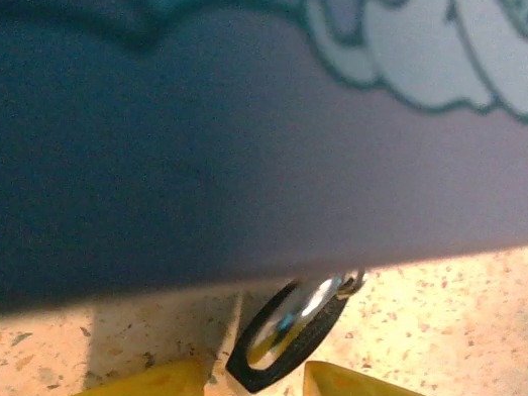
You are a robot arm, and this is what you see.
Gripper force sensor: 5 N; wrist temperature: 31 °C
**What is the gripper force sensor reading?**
5 N

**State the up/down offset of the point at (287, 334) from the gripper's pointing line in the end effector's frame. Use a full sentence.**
According to the wrist camera, the point at (287, 334) sits relative to the claw's center line at 0.6 inches up.

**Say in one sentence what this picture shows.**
A blurry blue-grey object with a teal outlined pattern fills the upper part of the view, above a shiny item with a black edge on a speckled surface.

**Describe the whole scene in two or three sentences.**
A large blue-grey object with a teal line pattern is close to the camera and covers most of the view. Below it is a pale speckled surface with a shiny, black-edged object resting on it. Two yellow gripper tips show at the bottom edge.

